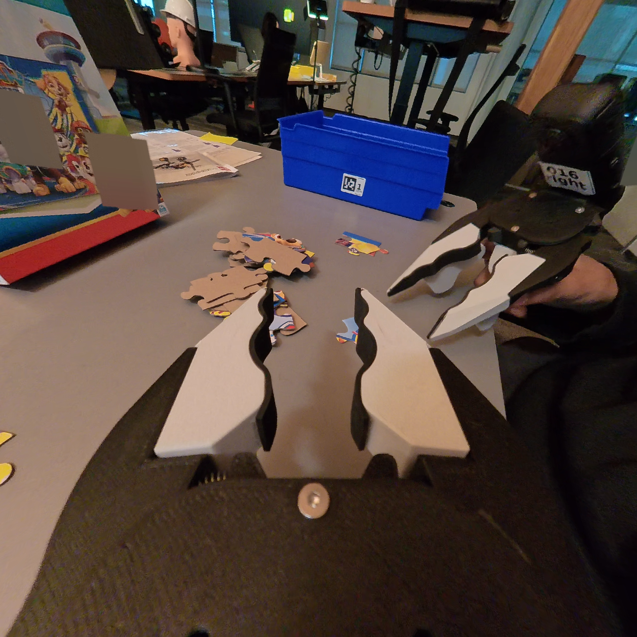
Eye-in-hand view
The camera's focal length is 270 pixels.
### As seen in the photo, which lies farther from the camera: the point at (x=376, y=343) or the desk at pixel (x=86, y=327)?
A. the point at (x=376, y=343) B. the desk at pixel (x=86, y=327)
B.

### What is the distance between the desk at pixel (x=86, y=327) and the point at (x=526, y=84), measured point to point?
A. 162.1 centimetres B. 84.6 centimetres C. 310.6 centimetres
C.

### What distance is there between the point at (x=442, y=49) and the point at (x=414, y=267)?
A. 123.4 centimetres B. 41.2 centimetres C. 71.3 centimetres D. 213.6 centimetres
D.

### Can you see whether the point at (x=526, y=84) or the point at (x=442, y=49) is farther from the camera?
A. the point at (x=526, y=84) B. the point at (x=442, y=49)
A.

### Report the depth value at the point at (x=450, y=460).
A. 6.1 centimetres B. 2.2 centimetres C. 3.7 centimetres D. 1.3 centimetres
A.

### From the camera, how far is the point at (x=131, y=457)?
A. 6.1 centimetres B. 19.4 centimetres C. 10.9 centimetres D. 34.7 centimetres
A.

### What depth does the camera see the point at (x=414, y=267) at?
A. 18.0 centimetres B. 12.5 centimetres C. 25.8 centimetres
C.

